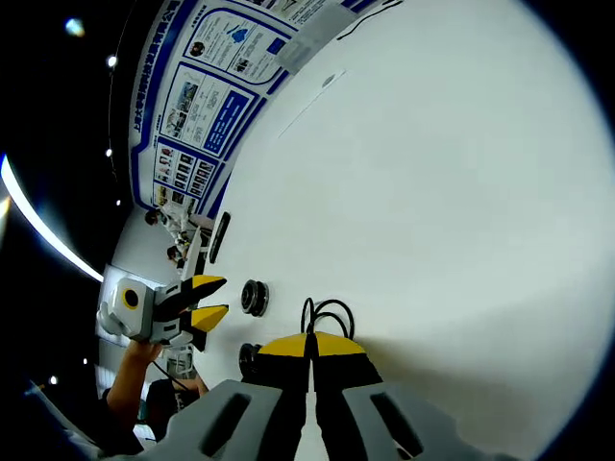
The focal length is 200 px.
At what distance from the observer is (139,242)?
2.988 m

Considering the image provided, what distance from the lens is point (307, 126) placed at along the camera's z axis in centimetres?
31.3

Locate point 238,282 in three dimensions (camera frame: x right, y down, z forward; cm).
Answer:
(-12.2, 7.5, 32.0)

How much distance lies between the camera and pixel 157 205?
10.220 feet

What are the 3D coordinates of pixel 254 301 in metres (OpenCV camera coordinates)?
(-0.064, 0.070, 0.213)

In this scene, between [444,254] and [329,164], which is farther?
[329,164]

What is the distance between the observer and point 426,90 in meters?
0.123

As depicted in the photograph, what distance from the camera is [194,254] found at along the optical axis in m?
1.799

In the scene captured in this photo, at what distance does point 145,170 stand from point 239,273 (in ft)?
11.395

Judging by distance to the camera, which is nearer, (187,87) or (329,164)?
(329,164)

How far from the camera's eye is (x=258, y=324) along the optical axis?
0.222 m

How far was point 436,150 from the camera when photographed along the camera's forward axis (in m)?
0.107

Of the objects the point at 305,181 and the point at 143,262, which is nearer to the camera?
the point at 305,181

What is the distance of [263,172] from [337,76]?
10.26 inches

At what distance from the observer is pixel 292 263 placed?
0.204m

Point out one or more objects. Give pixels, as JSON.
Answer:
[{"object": "rings", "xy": [327, 313]}]

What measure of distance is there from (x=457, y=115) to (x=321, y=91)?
323mm

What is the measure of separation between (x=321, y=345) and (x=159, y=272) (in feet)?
13.831
